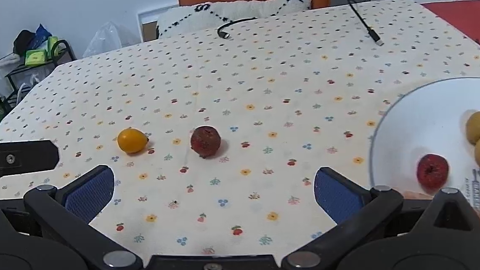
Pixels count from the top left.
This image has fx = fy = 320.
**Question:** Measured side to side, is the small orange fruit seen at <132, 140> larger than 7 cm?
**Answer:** No.

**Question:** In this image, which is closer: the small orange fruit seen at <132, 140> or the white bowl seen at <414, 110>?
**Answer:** It's the white bowl.

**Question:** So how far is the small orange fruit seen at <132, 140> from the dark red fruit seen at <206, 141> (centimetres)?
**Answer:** roughly 7.3 cm

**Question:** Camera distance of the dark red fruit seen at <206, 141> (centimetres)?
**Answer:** Approximately 25.7 cm.

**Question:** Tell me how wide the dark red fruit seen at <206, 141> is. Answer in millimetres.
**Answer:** Just about 26 mm.

